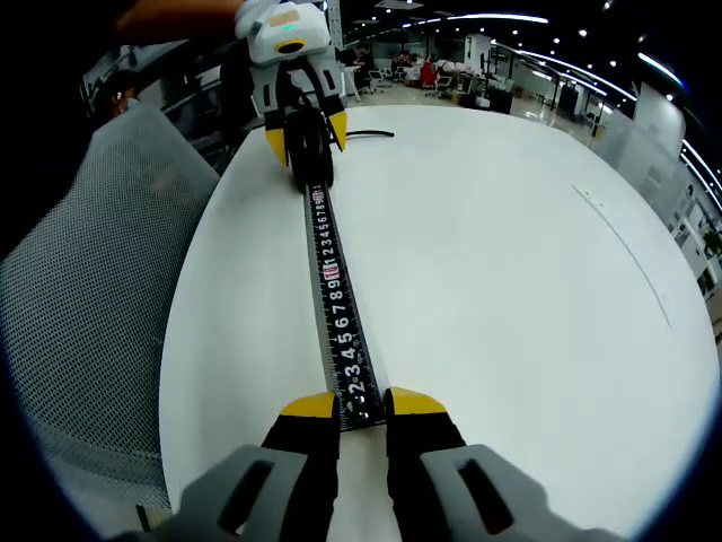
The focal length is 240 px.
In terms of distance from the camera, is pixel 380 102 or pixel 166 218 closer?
pixel 166 218

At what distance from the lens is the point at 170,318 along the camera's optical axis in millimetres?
161

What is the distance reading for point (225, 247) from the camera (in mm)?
209

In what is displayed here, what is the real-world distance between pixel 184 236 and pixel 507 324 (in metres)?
0.353

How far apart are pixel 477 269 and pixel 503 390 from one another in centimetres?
9.8

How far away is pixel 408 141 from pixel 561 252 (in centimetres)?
28.2

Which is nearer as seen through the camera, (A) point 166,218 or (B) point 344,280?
(B) point 344,280

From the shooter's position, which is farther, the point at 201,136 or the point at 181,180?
the point at 201,136

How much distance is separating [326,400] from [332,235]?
131mm

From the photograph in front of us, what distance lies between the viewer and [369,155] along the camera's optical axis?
0.309m

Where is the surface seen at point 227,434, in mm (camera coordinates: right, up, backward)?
(-88, -101, -110)

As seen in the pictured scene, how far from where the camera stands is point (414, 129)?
1.261 feet

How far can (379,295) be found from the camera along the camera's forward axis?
17.0 centimetres

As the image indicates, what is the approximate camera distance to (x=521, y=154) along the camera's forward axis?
0.340m

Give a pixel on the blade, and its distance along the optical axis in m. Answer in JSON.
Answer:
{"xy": [334, 305], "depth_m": 0.149}

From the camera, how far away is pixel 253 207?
0.247 meters

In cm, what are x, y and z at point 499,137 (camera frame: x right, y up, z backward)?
(29.0, 30.4, -38.9)

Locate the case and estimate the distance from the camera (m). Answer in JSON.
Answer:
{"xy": [302, 142], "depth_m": 0.212}

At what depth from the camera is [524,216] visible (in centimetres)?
22.2
